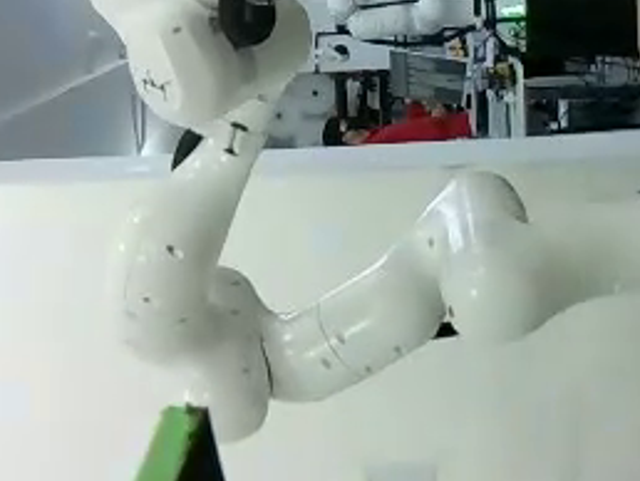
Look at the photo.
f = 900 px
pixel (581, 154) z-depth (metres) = 1.71
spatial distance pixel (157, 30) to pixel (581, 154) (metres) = 1.23
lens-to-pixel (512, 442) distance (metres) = 1.96
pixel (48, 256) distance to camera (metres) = 1.91
